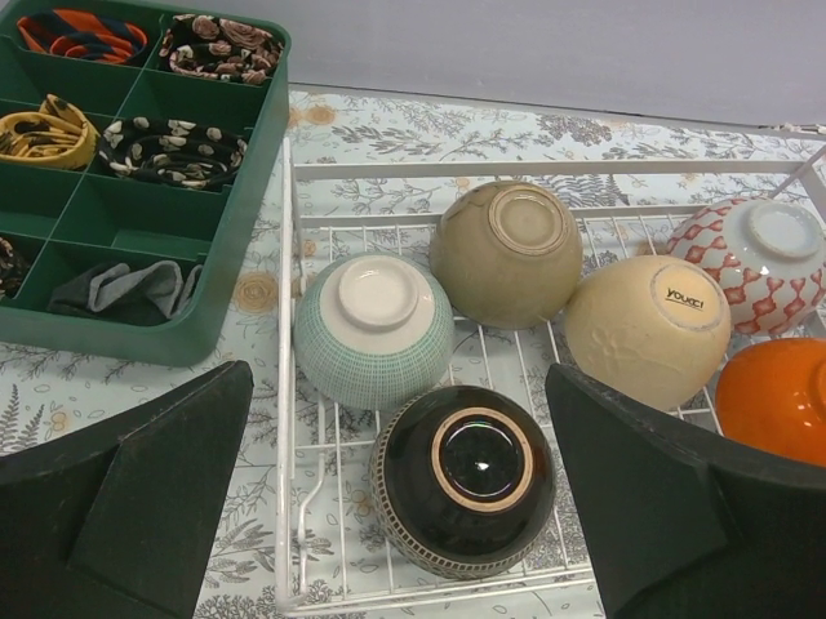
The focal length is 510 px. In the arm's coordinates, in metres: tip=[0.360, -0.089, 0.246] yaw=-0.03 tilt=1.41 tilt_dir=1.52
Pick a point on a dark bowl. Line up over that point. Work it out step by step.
Dark bowl: at (462, 486)
Where the gripper would land: (359, 506)
Offset right in the image: about 0.046 m
Offset up in the image: about -0.008 m, ignoring height (the point only appears above the landing spot because of the viewpoint)
Image right, in the arm's axes = (cos(yaw), sin(yaw)) = (cos(-0.03), sin(-0.03)) = (1.000, -0.030)
Image up, in the arm's axes = (-sin(yaw), cos(yaw)) = (0.030, 1.000)
Move = offset right * image right + offset up * image up = 0.046 * (1.000, -0.030) + (-0.008) * (0.030, 1.000) = (0.046, -0.009) m
Goal = tip + move = (0.360, -0.089) + (0.046, -0.009) = (0.406, -0.098) m
Length of the move = sqrt(0.046^2 + (-0.009)^2) = 0.047 m
Lined up to begin with (within 0.02 m)? 0.047 >= 0.02, so no
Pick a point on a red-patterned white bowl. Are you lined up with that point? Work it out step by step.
Red-patterned white bowl: at (762, 248)
Where the gripper would land: (359, 506)
Offset right in the image: about 0.266 m
Offset up in the image: about 0.157 m
Image right, in the arm's axes = (cos(yaw), sin(yaw)) = (cos(-0.03), sin(-0.03)) = (1.000, -0.030)
Image up, in the arm's axes = (-sin(yaw), cos(yaw)) = (0.030, 1.000)
Move = offset right * image right + offset up * image up = 0.266 * (1.000, -0.030) + 0.157 * (0.030, 1.000) = (0.271, 0.149) m
Goal = tip + move = (0.360, -0.089) + (0.271, 0.149) = (0.631, 0.060) m
Length of the move = sqrt(0.271^2 + 0.149^2) = 0.309 m
Lined up (within 0.02 m)? 0.309 >= 0.02, so no
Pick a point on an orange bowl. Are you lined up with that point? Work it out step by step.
Orange bowl: at (769, 400)
Where the gripper would land: (359, 506)
Offset right in the image: about 0.256 m
Offset up in the image: about 0.056 m
Image right, in the arm's axes = (cos(yaw), sin(yaw)) = (cos(-0.03), sin(-0.03)) = (1.000, -0.030)
Image up, in the arm's axes = (-sin(yaw), cos(yaw)) = (0.030, 1.000)
Move = offset right * image right + offset up * image up = 0.256 * (1.000, -0.030) + 0.056 * (0.030, 1.000) = (0.258, 0.048) m
Goal = tip + move = (0.360, -0.089) + (0.258, 0.048) = (0.618, -0.041) m
Length of the move = sqrt(0.258^2 + 0.048^2) = 0.262 m
Lined up (within 0.02 m)? 0.262 >= 0.02, so no
